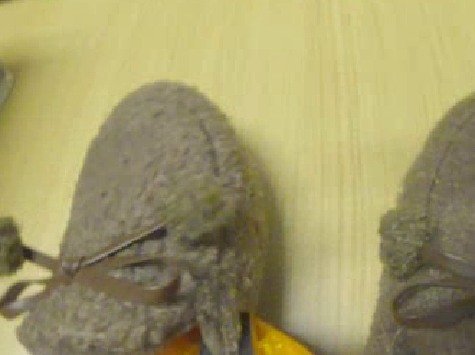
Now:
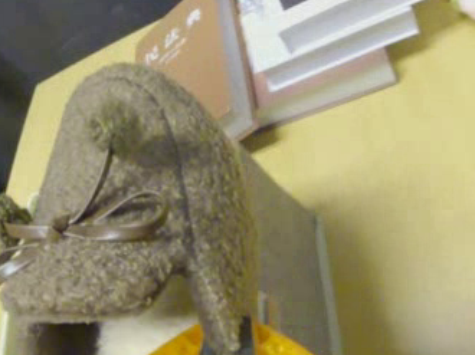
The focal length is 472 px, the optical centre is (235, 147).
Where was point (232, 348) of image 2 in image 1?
on the gripper
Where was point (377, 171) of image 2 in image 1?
[95, 45]
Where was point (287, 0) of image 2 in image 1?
out of view
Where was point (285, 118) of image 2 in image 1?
out of view
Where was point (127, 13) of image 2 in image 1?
out of view
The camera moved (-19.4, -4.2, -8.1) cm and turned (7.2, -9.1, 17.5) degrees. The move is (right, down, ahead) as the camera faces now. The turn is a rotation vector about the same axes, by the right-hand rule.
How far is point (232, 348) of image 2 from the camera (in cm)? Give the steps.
In image 1: it moves with the camera, so can't triangulate
Depth ≈ 12.1 cm
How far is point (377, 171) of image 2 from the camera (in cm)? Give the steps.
In image 1: (95, 45)
Lens distortion: too large to triangulate
Depth ≈ 42.1 cm
